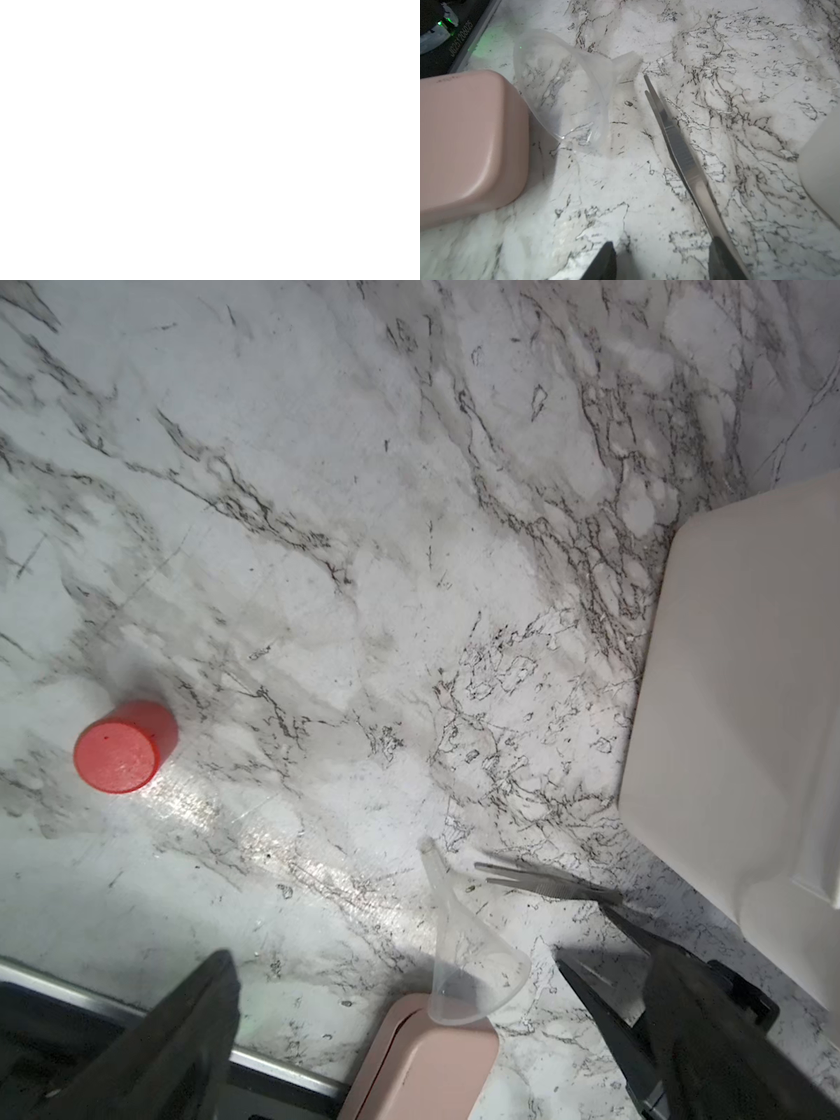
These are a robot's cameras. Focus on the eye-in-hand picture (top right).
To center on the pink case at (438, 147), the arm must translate left.
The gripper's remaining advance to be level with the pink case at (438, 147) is 0.023 metres.
